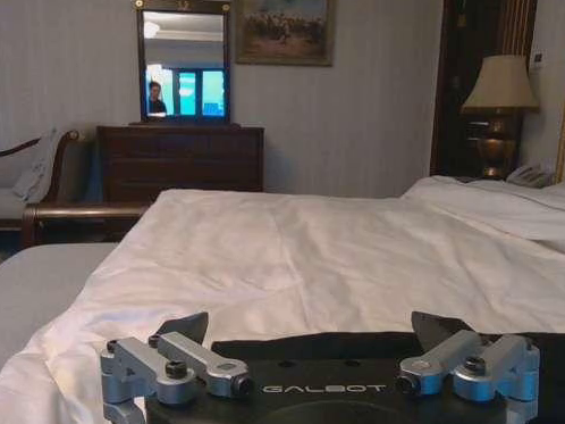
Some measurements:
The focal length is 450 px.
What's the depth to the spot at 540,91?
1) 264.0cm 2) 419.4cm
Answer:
1)
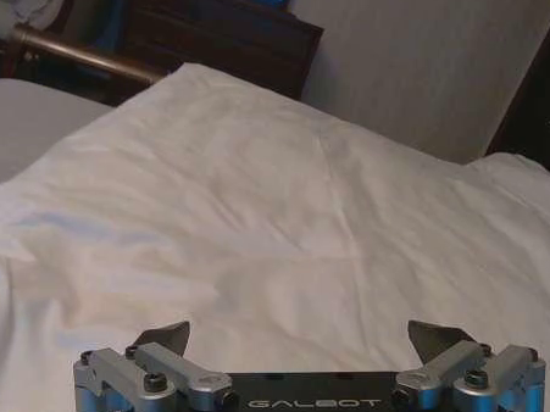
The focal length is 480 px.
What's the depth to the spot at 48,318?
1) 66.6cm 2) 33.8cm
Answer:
2)
